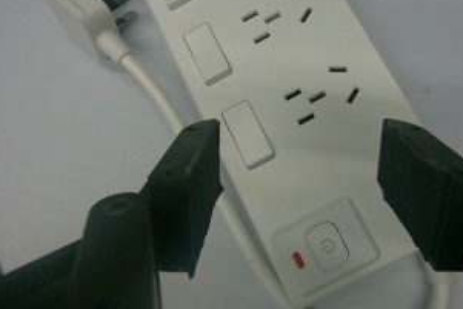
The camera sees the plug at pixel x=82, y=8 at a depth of 16 centimetres.
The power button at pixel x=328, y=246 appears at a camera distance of 14 centimetres.
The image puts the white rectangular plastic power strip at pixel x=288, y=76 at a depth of 15 centimetres.
